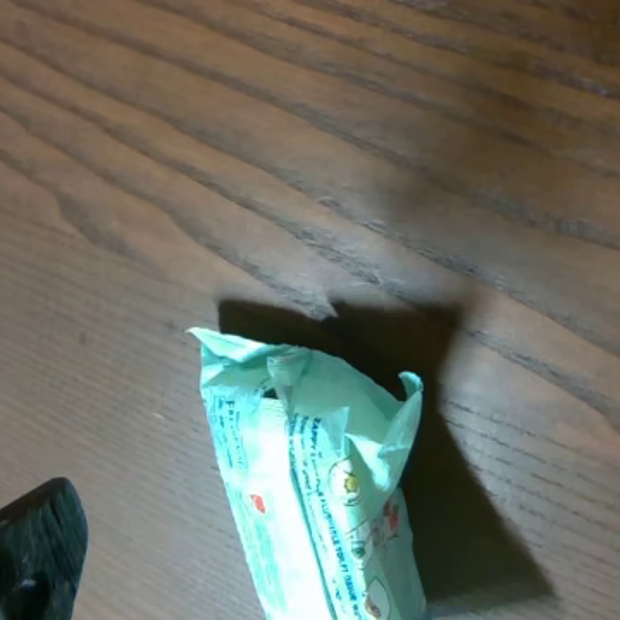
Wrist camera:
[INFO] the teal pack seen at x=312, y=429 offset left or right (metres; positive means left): 0.009
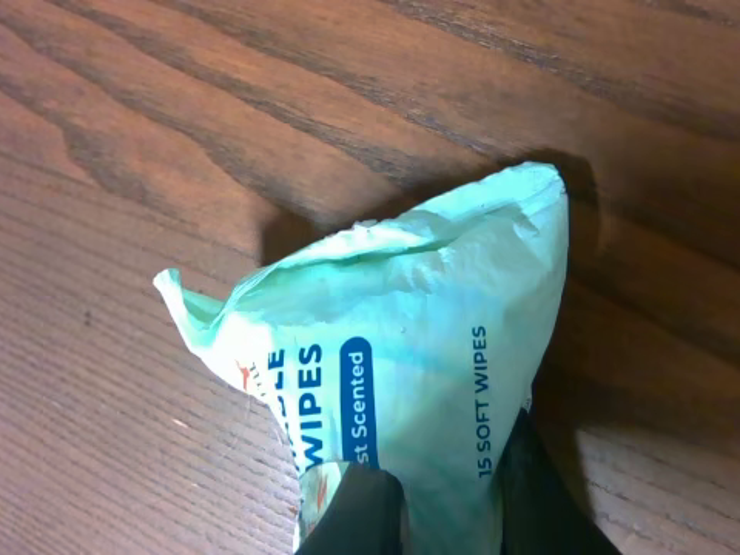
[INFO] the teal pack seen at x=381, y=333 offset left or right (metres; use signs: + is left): 0.008
